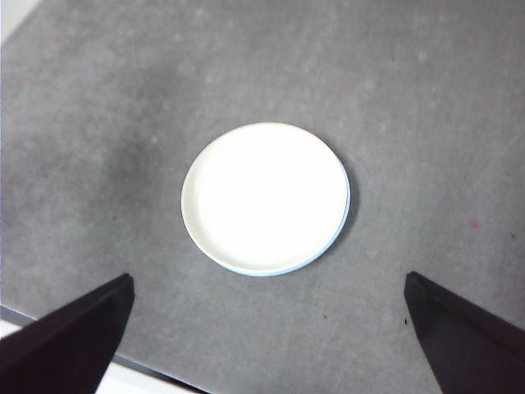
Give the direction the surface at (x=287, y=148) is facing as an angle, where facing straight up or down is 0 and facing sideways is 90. about 26 deg
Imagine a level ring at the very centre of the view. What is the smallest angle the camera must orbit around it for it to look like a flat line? about 60 deg
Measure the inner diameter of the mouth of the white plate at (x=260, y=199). about 7.8 inches
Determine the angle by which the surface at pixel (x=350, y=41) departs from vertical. about 90 deg
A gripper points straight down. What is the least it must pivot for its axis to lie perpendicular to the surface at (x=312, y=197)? about 5 deg
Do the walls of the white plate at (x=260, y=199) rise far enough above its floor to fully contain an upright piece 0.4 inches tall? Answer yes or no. yes
